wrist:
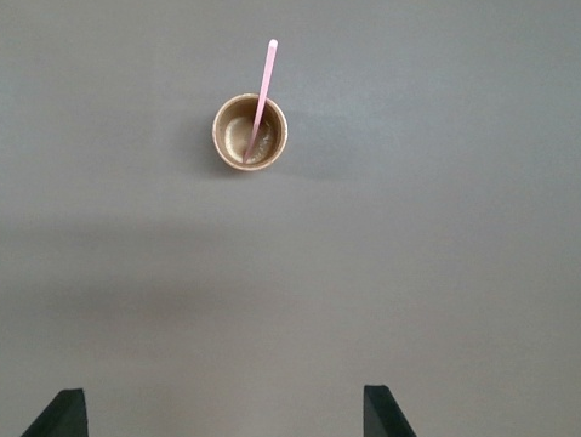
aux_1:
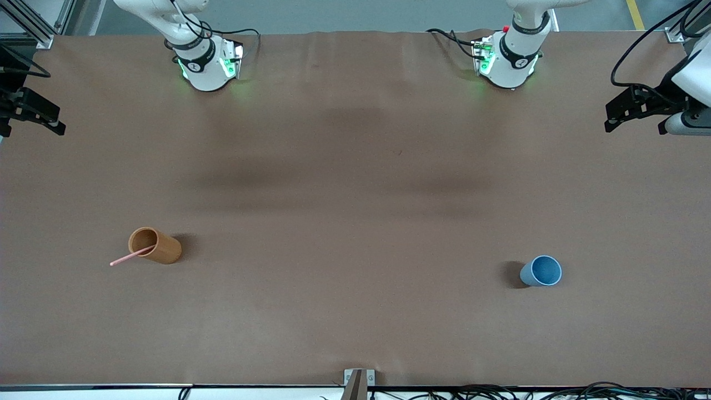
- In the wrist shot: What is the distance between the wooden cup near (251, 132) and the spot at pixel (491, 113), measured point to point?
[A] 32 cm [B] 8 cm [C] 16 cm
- A
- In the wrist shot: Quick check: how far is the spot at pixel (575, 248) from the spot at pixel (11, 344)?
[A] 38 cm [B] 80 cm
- B
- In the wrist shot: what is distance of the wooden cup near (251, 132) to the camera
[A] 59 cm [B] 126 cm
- A
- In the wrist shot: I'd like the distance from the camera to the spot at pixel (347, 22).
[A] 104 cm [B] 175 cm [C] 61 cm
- C
